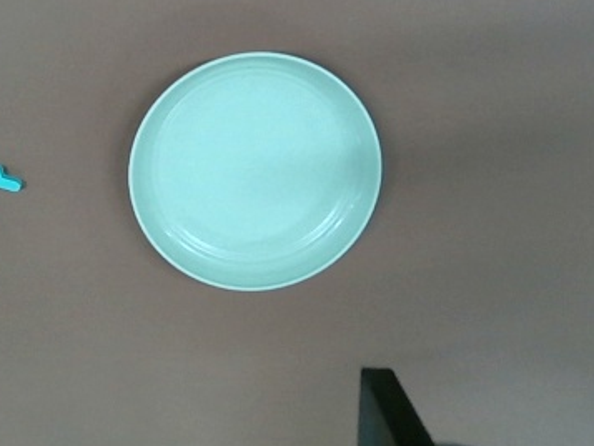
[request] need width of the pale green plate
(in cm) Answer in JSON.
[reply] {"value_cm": 19.7}
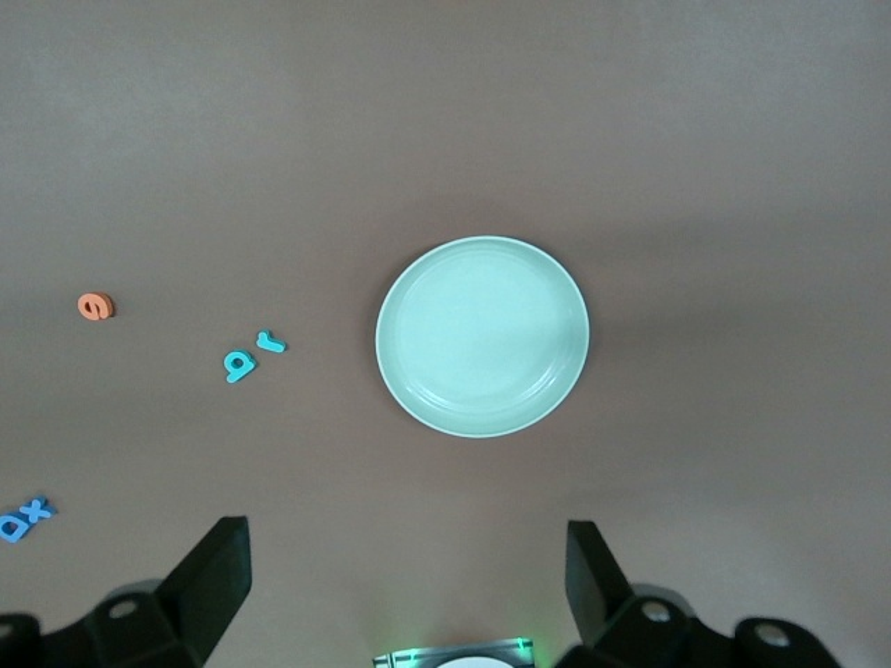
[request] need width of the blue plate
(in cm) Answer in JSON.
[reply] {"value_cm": 19.7}
